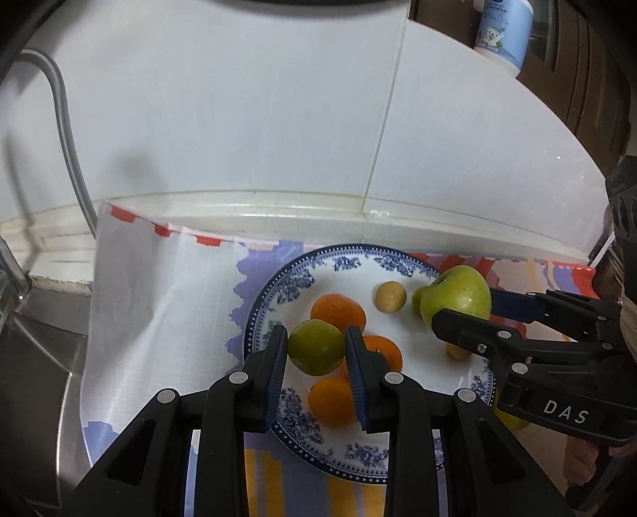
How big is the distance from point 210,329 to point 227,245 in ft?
0.278

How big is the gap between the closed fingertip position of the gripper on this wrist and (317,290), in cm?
8.3

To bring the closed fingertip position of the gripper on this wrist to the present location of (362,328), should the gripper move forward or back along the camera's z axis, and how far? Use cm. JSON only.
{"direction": "forward", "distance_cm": 4.1}

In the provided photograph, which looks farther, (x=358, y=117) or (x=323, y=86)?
(x=358, y=117)

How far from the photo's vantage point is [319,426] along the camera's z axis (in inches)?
5.14

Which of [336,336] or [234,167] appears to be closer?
[336,336]

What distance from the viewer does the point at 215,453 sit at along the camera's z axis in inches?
1.79

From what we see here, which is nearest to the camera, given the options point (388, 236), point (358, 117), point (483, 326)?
point (483, 326)

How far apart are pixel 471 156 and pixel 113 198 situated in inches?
15.28

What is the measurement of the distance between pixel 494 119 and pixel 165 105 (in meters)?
0.309

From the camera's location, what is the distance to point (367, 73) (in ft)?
0.472

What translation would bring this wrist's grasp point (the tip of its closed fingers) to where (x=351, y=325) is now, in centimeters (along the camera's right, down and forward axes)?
(2.5, 0.3, 3.2)

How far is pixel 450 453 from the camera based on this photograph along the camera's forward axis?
53mm

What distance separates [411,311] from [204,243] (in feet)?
0.669

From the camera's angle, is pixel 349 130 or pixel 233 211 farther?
pixel 233 211

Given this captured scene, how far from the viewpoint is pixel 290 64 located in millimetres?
136

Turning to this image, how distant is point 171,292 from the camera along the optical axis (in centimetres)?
19.5

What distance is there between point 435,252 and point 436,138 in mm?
137

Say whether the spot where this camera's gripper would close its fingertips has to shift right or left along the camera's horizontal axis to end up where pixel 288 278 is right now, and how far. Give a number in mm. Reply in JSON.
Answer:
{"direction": "left", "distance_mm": 23}

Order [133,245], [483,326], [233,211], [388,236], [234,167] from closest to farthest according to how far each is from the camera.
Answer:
[483,326], [133,245], [234,167], [233,211], [388,236]

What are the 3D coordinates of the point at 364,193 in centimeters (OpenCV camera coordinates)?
(4.8, -7.6, 22.9)

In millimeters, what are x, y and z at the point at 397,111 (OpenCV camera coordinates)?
(70, -136, 168)

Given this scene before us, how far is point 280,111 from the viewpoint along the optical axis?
165mm

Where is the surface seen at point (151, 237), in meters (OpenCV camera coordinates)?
(-0.137, -0.027, 0.170)

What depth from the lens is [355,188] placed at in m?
0.225

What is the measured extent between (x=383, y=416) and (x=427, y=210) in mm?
238

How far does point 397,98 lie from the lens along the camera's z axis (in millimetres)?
159
